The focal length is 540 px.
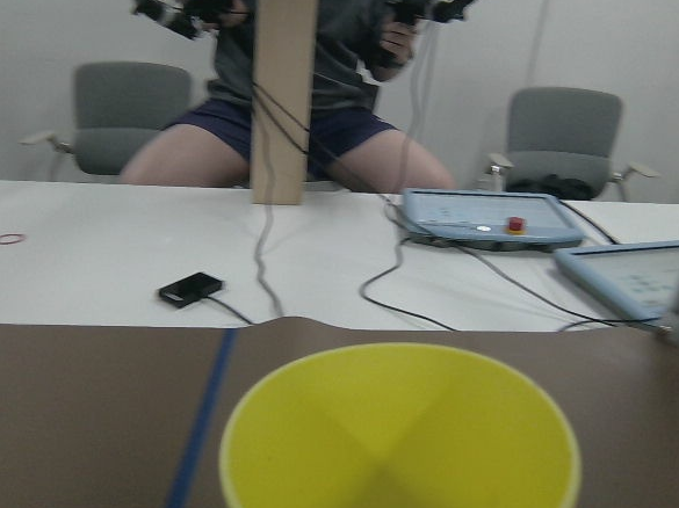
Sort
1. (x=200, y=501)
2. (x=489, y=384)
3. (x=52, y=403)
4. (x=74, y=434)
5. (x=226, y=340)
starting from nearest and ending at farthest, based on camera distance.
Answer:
(x=489, y=384) → (x=200, y=501) → (x=74, y=434) → (x=52, y=403) → (x=226, y=340)

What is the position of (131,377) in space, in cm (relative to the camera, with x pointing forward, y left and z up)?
(38.2, 14.6, -8.7)

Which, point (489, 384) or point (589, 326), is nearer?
point (489, 384)

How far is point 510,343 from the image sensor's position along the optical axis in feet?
1.584

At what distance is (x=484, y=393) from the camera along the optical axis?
144 mm

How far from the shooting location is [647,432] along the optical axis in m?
0.364

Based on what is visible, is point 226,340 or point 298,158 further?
point 298,158

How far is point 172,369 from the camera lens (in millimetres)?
393

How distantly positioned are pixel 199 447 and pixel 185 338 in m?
0.125

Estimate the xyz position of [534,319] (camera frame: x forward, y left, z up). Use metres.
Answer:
(0.566, -0.206, -0.069)

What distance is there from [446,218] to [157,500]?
648 millimetres

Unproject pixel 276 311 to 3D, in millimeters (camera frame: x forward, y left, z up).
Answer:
(540, 62, -57)

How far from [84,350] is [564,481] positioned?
378 millimetres

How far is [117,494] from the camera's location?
29.8 cm

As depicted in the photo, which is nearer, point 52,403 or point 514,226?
point 52,403

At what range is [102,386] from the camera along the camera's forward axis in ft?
1.221

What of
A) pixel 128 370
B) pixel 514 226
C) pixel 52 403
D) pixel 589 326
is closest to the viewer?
pixel 52 403

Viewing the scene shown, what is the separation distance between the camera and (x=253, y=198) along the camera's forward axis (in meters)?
0.916

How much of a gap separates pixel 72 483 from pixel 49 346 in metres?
0.142

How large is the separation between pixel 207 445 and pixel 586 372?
0.293 metres

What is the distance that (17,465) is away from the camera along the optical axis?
1.020ft

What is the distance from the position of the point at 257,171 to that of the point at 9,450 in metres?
0.651

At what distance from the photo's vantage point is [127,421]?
34.6cm
